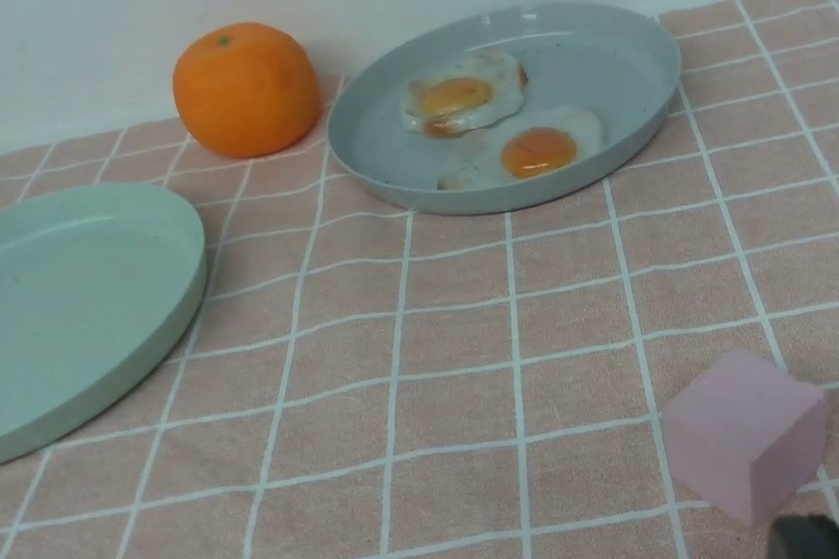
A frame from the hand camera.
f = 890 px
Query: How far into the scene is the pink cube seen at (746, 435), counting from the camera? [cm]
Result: 24.9
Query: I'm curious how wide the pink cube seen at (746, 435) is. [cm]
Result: 4.9
